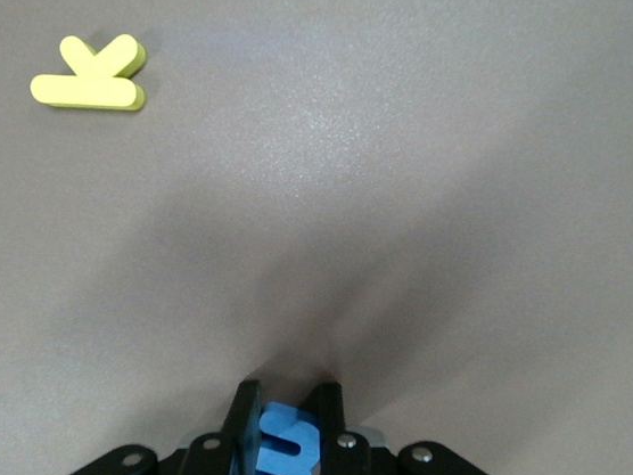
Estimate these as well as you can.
Query: what is distance of the spot at [329, 261] to the camera
Result: about 15.1 centimetres
Query: What depth would a depth sensor at the camera report for the small blue foam letter at [282, 461]?
Result: about 14.9 centimetres
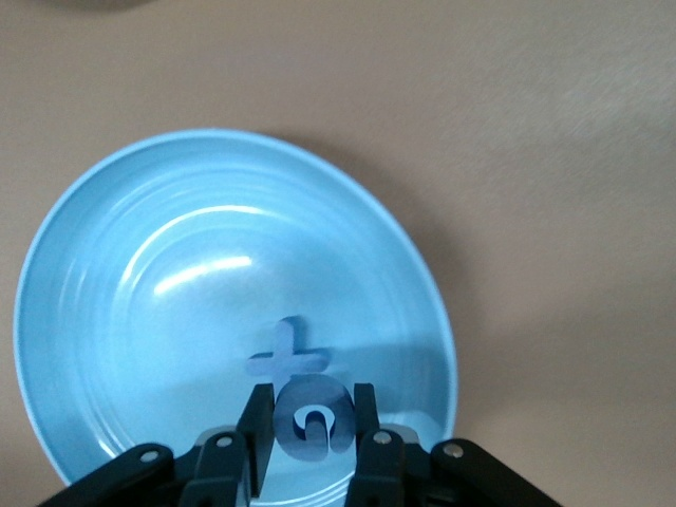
Query: what is distance of the blue letter at [308, 419] to the camera
Result: about 14.4 centimetres
Query: What depth would a depth sensor at the camera report for the spot at [507, 97]?
Result: about 16.5 centimetres
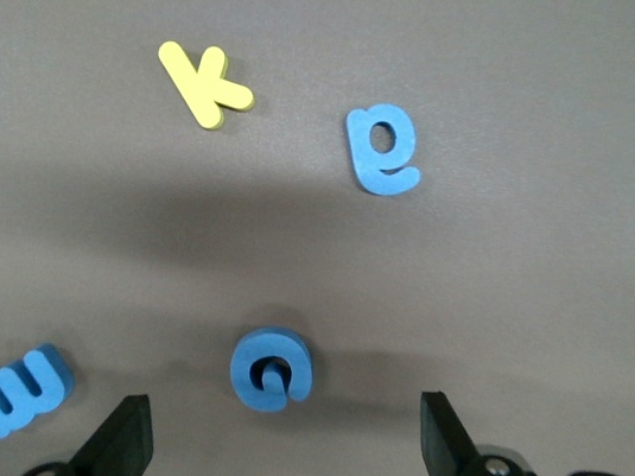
Query: what is distance of the round blue letter at [272, 369] to the camera
Result: about 17.8 centimetres
Query: What depth would a depth sensor at the camera report for the yellow letter at [205, 84]?
Result: about 16.3 centimetres
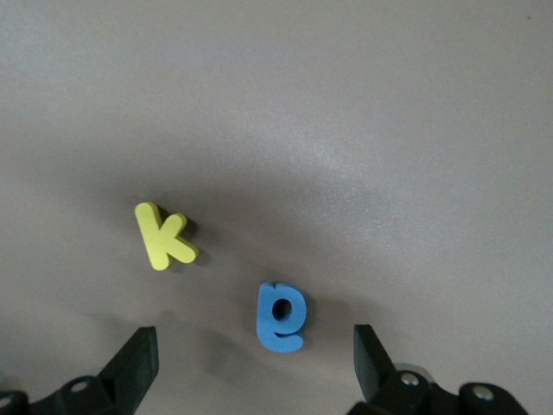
Query: what is distance of the spot at [248, 345] to the camera
Result: about 17.1 centimetres
Query: What depth would a depth sensor at the camera report for the small blue letter at [281, 316]?
Result: about 16.8 centimetres
